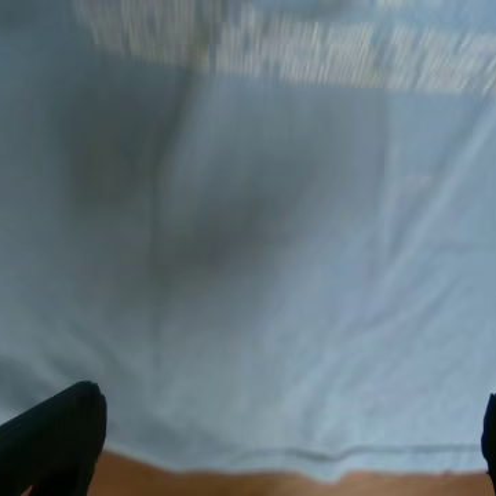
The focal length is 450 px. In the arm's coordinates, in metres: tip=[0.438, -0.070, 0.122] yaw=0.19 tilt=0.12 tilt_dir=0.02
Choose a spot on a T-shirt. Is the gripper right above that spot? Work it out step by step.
T-shirt: at (316, 218)
Going straight down, the gripper lands at: (264, 195)
Offset right in the image ≈ 0.024 m
Offset up in the image ≈ -0.013 m
Image right, in the arm's axes = (cos(yaw), sin(yaw)) = (cos(0.19), sin(0.19)) = (0.982, 0.189)
Image up, in the arm's axes = (-sin(yaw), cos(yaw)) = (-0.189, 0.982)
Move = offset right * image right + offset up * image up = 0.024 * (0.982, 0.189) + (-0.013) * (-0.189, 0.982) = (0.026, -0.008) m
Goal = tip + move = (0.438, -0.070) + (0.026, -0.008) = (0.464, -0.078) m
Distance to move = sqrt(0.026^2 + (-0.008)^2) = 0.027 m
Lined up (within 0.02 m)? 0.027 >= 0.02, so no
